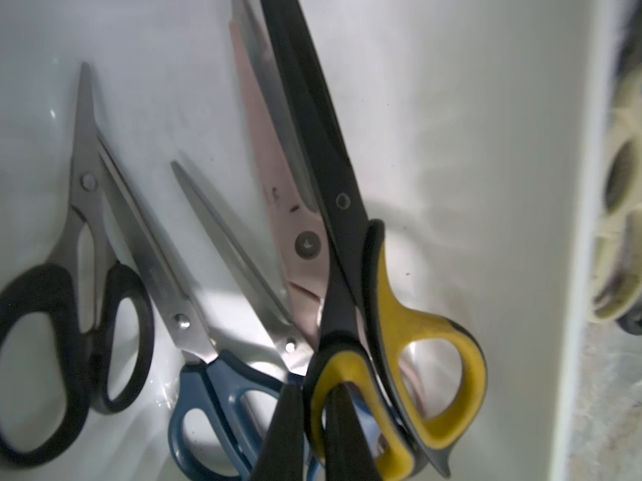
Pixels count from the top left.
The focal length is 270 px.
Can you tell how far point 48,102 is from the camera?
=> I'd say 9.2 centimeters.
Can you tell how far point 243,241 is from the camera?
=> I'd say 11.6 centimeters.
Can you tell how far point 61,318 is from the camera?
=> I'd say 7.9 centimeters.
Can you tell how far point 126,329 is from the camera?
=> I'd say 11.4 centimeters.
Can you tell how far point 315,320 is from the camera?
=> I'd say 11.5 centimeters.
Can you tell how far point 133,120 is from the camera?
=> I'd say 9.9 centimeters.
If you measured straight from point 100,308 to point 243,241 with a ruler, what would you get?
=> My estimate is 5.4 centimeters.
